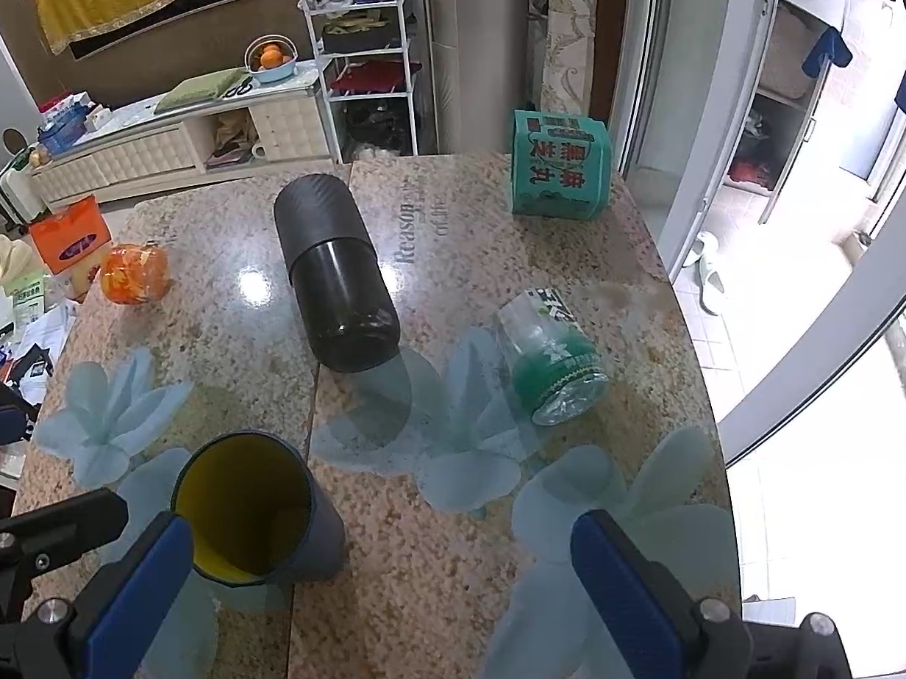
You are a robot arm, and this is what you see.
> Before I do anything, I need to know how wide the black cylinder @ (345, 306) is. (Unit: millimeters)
Close to 67 millimeters.
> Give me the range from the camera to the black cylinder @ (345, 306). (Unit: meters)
The black cylinder @ (345, 306) sits about 0.310 meters away.
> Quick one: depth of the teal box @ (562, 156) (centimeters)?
Close to 33.9 centimeters.
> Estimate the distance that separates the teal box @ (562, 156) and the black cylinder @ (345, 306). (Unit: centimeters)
Best guess: 23.5 centimeters.
